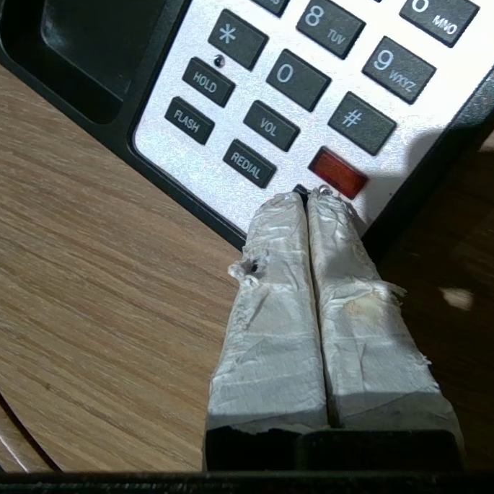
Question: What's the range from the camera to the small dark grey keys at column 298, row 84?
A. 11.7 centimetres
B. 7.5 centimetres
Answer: A

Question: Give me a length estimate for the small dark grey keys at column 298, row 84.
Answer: 1.5 centimetres

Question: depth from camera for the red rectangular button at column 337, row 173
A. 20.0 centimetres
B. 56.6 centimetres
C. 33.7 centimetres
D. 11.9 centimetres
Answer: D

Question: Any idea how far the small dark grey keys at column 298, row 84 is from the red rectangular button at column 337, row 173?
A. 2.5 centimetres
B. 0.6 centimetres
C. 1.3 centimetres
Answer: A

